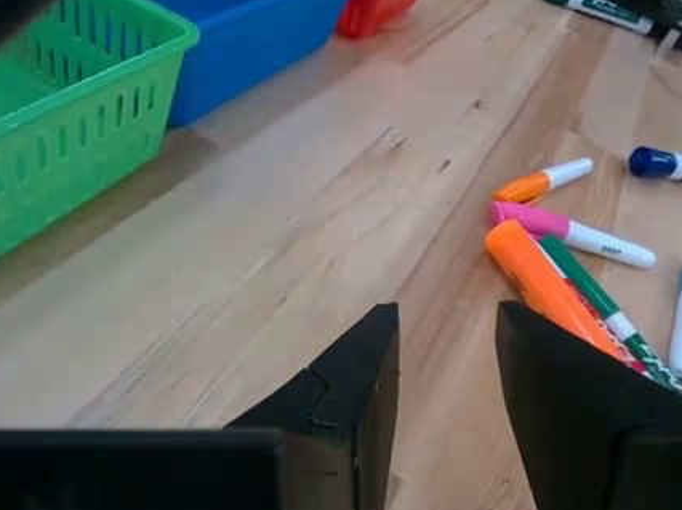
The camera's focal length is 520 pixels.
Would moving the gripper 7 cm in its pointing direction leave it still before the pink marker seen at <541, 223>?
yes

How far left or right, up or down, and forward or back must the fingertips move to reach the green basket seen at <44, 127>?
About 10.8 cm to the left, 3.6 cm up and 4.4 cm forward.

Is the fingertip distance to the orange marker seen at <549, 296> shorter than 20 cm?
yes

